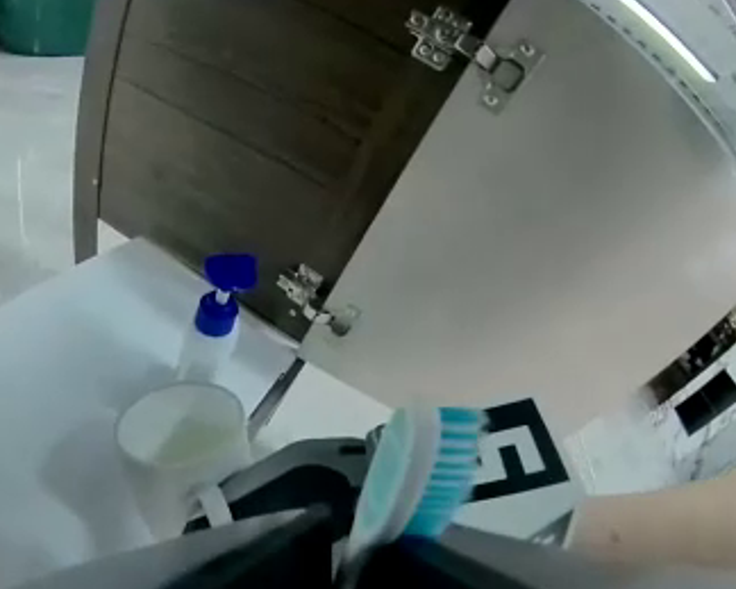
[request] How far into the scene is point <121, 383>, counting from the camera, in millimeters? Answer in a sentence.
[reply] Point <121, 383> has a depth from the camera of 269mm.
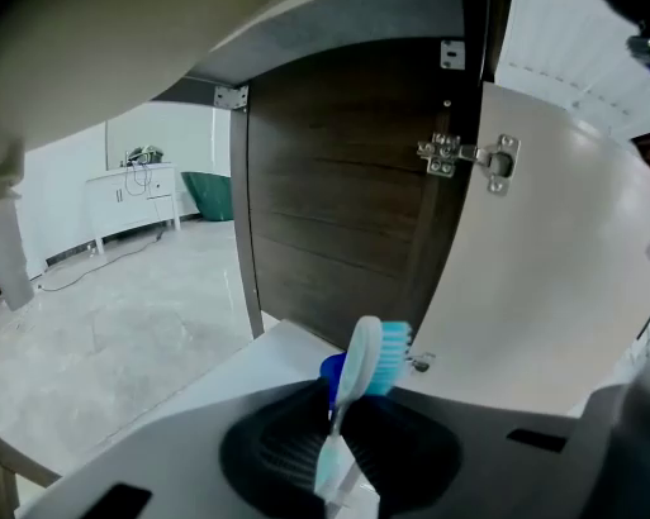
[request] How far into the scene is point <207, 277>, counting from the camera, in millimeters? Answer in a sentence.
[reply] Point <207, 277> has a depth from the camera of 1037mm.
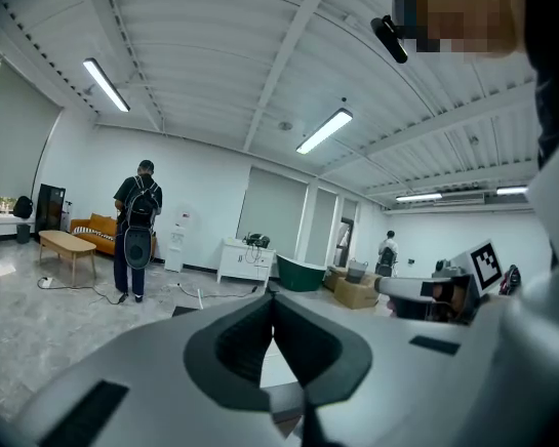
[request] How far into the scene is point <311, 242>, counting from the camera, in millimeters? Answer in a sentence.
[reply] Point <311, 242> has a depth from the camera of 3954mm.
